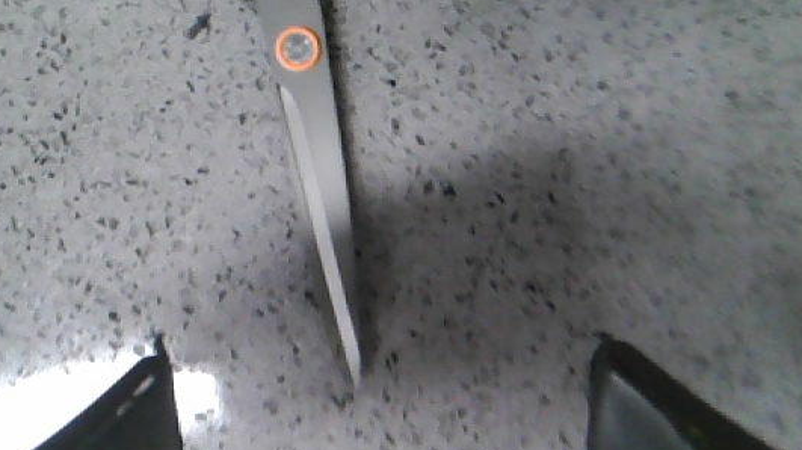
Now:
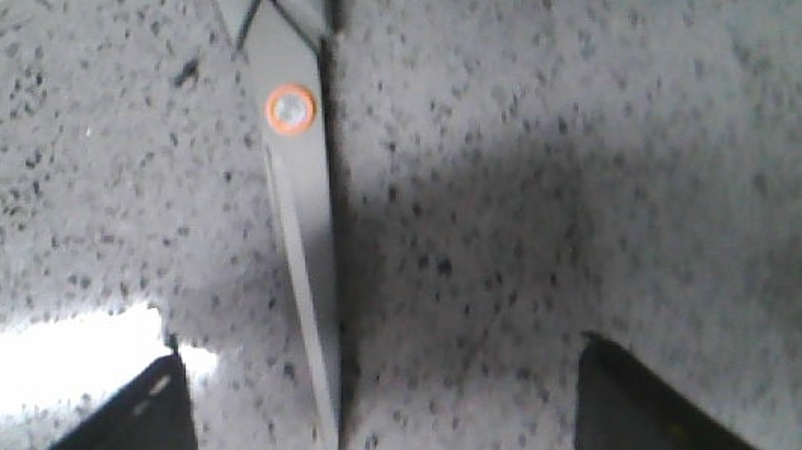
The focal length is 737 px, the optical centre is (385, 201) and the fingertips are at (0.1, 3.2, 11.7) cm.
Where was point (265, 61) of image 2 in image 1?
[272, 6]
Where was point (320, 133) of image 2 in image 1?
[327, 72]
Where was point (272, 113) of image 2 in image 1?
[281, 52]
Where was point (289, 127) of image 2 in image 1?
[297, 63]
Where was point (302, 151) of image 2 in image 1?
[311, 85]
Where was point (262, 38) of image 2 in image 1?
out of view
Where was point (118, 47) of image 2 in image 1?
[135, 5]
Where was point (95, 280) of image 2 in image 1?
[123, 221]
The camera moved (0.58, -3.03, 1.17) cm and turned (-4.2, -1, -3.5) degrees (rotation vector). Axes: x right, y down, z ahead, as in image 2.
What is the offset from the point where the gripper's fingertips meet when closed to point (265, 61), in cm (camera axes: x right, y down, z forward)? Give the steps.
Same point in image 1: (272, 6)
Lens distortion: small
Without the rotation = (272, 6) rotated by (4.2, 1, 3.5) degrees = (297, -59)
Parallax in y = -59 − 61 = -120 px
Pixels from centre = -59 − 201 = -260 px
Depth = (focal length × move down − pixels from centre × move ahead) ÷ parallax = (737 × (-3.03) − (-260) × 1.17) ÷ (-120) = (-2233.11 − (-304.2)) ÷ (-120) = -1928.91 ÷ (-120) = 16.1 cm
Right of the camera = (x − centre x) × depth ÷ focal length = (265 − 385) × 16.1 ÷ 737 = -2.6 cm
Down from the camera = (y − centre y) × depth ÷ focal length = (61 − 201) × 16.1 ÷ 737 = -3.1 cm
From the fingertips = (right, down, depth) − fingertips = (-2.6, -3.1, 16.1) − (0.1, 3.2, 11.7) = (-2.7, -6.3, 4.4) cm
Would closing now pinch that exact spot? no
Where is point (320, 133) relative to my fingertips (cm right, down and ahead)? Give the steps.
Same point in image 1: (327, 72)
Lens distortion: small
Without the rotation = (327, 72) rotated by (4.2, 1, 3.5) degrees = (349, 13)
Parallax in y = 13 − 133 = -120 px
Pixels from centre = 13 − 201 = -188 px
Depth = (focal length × move down − pixels from centre × move ahead) ÷ parallax = (737 × (-3.03) − (-188) × 1.17) ÷ (-120) = (-2233.11 − (-219.96)) ÷ (-120) = -2013.15 ÷ (-120) = 16.8 cm
Right of the camera = (x − centre x) × depth ÷ focal length = (320 − 385) × 16.8 ÷ 737 = -1.5 cm
Down from the camera = (y − centre y) × depth ÷ focal length = (133 − 201) × 16.8 ÷ 737 = -1.6 cm
From the fingertips = (right, down, depth) − fingertips = (-1.5, -1.6, 16.8) − (0.1, 3.2, 11.7) = (-1.6, -4.8, 5.1) cm
Would closing now pinch that exact spot? no
